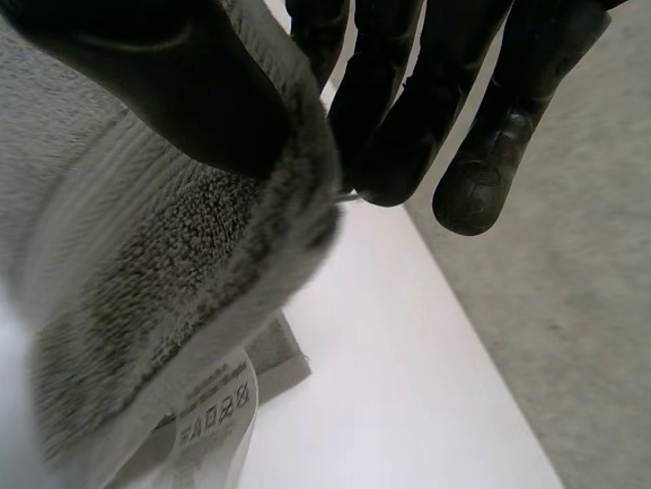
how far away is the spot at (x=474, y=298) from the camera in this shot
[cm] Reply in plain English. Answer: The range from the camera to the spot at (x=474, y=298) is 69.9 centimeters.
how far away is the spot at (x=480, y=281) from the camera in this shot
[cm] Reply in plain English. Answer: The range from the camera to the spot at (x=480, y=281) is 69.2 centimeters.
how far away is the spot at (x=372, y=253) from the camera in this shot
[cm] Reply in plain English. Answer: The range from the camera to the spot at (x=372, y=253) is 61.2 centimeters.
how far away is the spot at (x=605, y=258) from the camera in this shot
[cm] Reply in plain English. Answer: The range from the camera to the spot at (x=605, y=258) is 59.1 centimeters.
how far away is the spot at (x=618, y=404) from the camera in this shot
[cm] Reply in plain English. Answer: The range from the camera to the spot at (x=618, y=404) is 60.1 centimeters.
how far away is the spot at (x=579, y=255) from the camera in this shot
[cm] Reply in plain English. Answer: The range from the camera to the spot at (x=579, y=255) is 60.9 centimeters.
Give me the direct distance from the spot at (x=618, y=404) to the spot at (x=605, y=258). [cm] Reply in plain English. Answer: The vector from the spot at (x=618, y=404) to the spot at (x=605, y=258) has a length of 20.2 centimeters.
